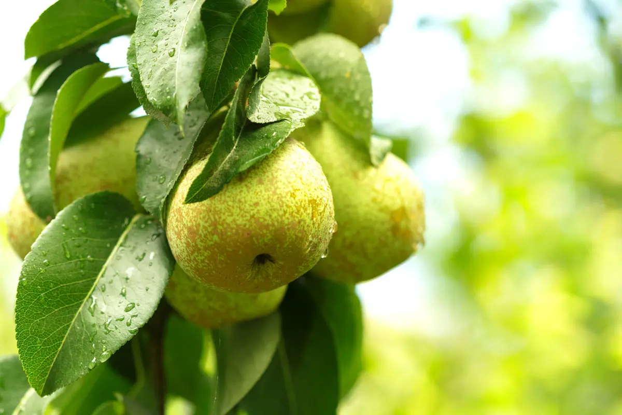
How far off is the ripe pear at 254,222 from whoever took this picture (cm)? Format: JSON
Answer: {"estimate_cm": 33.3}
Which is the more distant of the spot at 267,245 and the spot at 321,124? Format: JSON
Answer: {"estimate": "spot at 321,124"}
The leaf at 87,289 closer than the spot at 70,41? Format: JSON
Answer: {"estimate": true}
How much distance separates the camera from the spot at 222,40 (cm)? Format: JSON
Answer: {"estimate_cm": 33.8}
